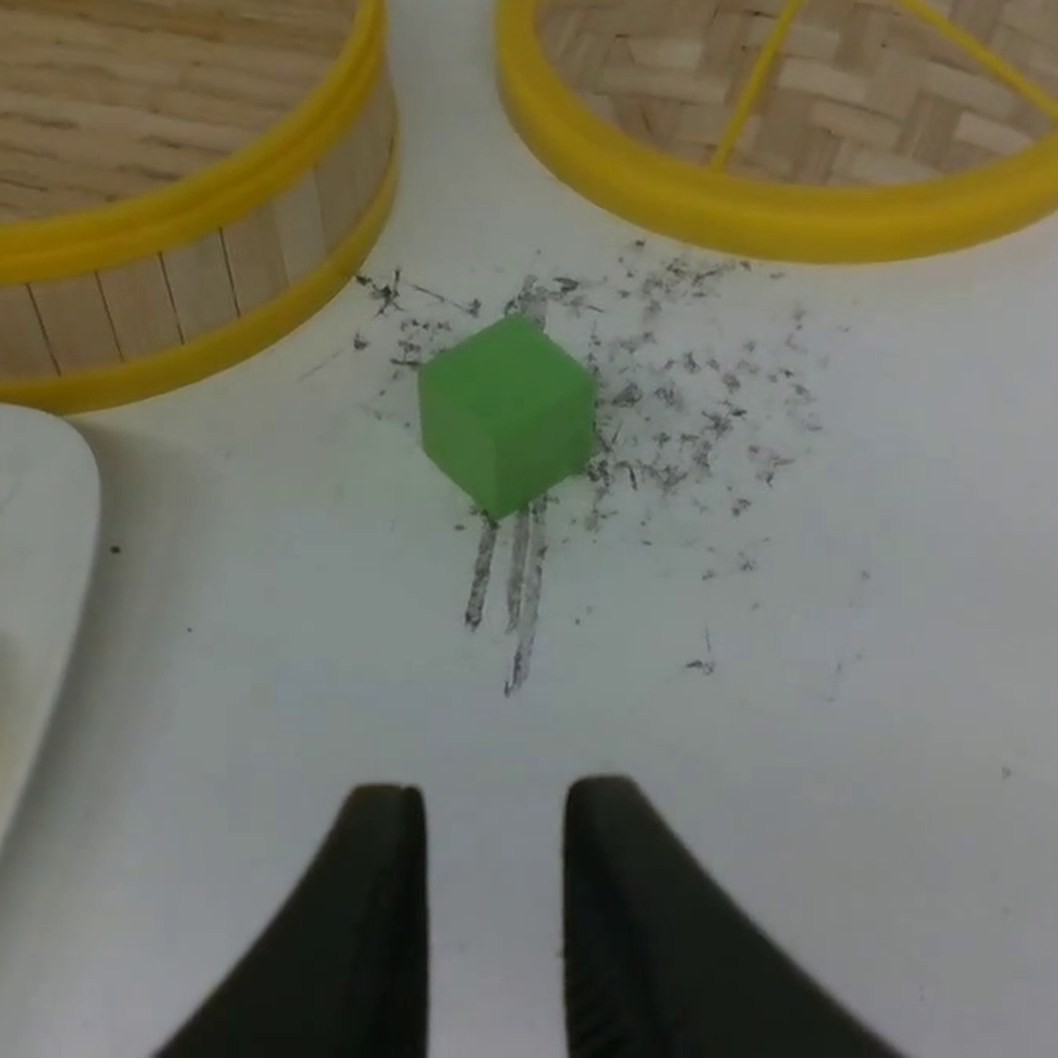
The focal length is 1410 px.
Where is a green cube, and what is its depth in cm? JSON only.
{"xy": [502, 391], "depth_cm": 36.6}
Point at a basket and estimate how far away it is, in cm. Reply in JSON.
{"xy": [30, 138], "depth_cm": 45.3}
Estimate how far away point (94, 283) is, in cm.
38.1
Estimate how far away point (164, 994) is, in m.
0.305
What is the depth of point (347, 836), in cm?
10.2
